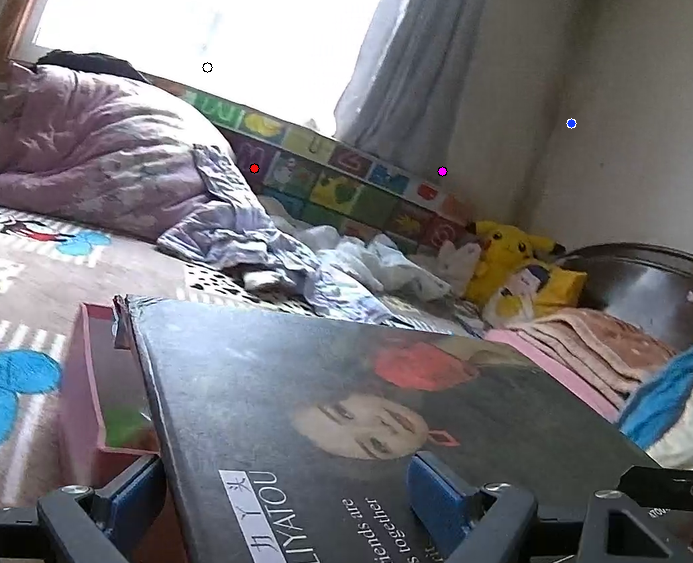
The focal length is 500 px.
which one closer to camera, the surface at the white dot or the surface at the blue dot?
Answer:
The surface at the white dot.
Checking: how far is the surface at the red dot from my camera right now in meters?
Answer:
1.74 m.
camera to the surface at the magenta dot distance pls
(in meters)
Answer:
2.02 m.
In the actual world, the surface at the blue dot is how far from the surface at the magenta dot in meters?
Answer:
0.71 m.
